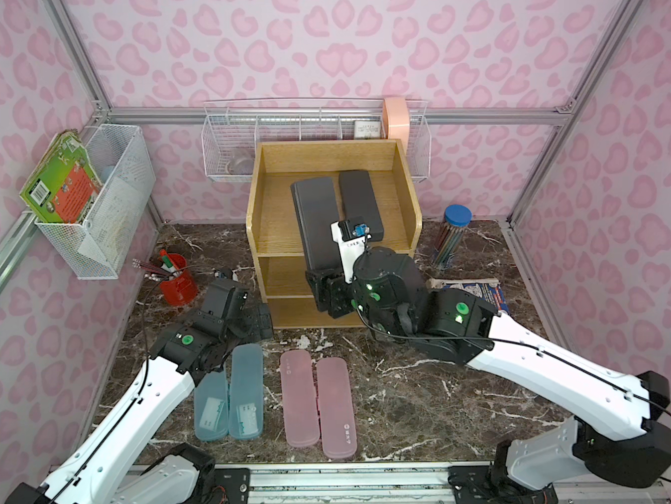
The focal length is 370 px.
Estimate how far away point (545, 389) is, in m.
0.426
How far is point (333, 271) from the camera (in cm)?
55.3
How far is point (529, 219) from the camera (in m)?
1.207
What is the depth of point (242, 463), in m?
0.785
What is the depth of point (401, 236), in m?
0.761
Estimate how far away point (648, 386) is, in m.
0.415
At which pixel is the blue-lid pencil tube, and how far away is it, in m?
(458, 217), 0.964 m
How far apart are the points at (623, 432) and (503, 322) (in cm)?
16.0
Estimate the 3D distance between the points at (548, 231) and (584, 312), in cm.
26.3
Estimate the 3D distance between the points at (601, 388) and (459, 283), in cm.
64.1
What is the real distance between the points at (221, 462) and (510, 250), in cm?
99.5
